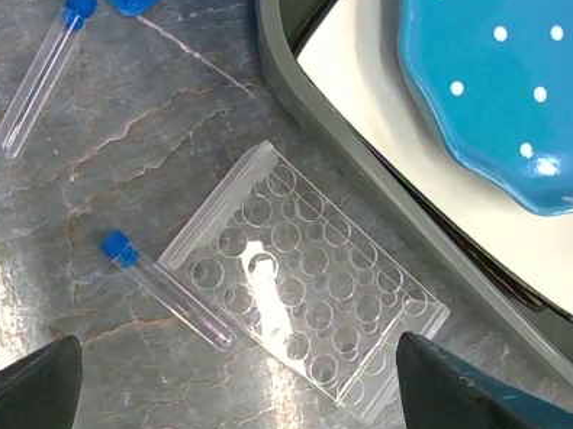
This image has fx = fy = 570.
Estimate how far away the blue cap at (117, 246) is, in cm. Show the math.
True span ≈ 1.8 cm
Edges: (108, 236), (134, 263)
Apparent span = √((134 - 108)² + (263 - 236)²) = 37 px
Distance = focal length · true span / apparent span = 570 · 1.8 / 37 = 27.7 cm
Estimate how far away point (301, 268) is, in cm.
30.5
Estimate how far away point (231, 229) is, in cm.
29.2
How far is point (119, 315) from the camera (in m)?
0.286
